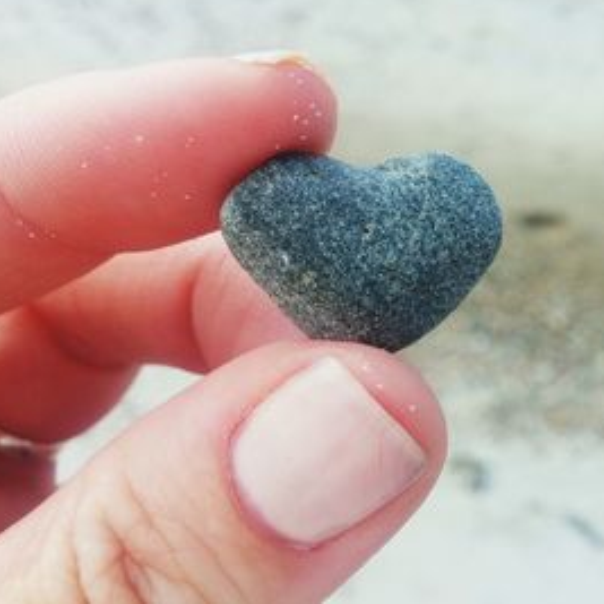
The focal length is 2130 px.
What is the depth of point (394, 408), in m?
0.167
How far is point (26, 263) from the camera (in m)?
0.195
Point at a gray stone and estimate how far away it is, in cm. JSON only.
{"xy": [365, 243], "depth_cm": 17.1}
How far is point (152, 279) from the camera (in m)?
0.220
